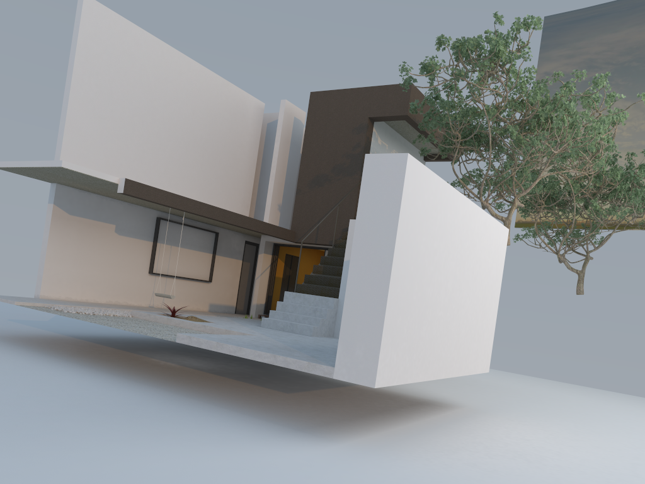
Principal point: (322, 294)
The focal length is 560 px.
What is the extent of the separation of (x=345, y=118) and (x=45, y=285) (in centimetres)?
756

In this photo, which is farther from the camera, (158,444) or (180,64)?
(180,64)

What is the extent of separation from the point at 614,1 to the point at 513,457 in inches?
867

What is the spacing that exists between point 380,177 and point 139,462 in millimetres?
3482

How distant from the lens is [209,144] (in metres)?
13.6

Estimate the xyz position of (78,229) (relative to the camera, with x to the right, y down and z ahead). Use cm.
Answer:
(-480, -129, 1094)

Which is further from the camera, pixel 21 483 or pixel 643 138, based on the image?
pixel 643 138

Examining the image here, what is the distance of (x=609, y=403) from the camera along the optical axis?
12862mm

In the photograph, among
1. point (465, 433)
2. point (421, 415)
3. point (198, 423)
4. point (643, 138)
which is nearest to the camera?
point (198, 423)

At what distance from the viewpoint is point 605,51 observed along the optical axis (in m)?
21.4

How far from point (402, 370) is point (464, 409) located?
11.0 feet

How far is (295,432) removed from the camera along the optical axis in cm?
592

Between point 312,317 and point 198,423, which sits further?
point 312,317

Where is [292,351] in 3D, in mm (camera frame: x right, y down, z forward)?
(-366, 695, 6810)

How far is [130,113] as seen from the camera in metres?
11.6

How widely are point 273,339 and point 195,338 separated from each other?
154 centimetres

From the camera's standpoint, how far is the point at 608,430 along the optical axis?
8986 millimetres

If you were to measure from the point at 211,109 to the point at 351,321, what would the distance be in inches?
380

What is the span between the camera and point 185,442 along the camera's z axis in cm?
496

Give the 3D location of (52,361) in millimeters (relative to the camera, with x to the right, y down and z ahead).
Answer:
(-3883, 961, 8001)

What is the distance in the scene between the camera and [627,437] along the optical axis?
859 centimetres

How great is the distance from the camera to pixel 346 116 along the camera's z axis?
43.5ft

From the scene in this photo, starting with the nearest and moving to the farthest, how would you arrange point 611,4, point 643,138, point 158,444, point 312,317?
point 158,444 → point 312,317 → point 643,138 → point 611,4
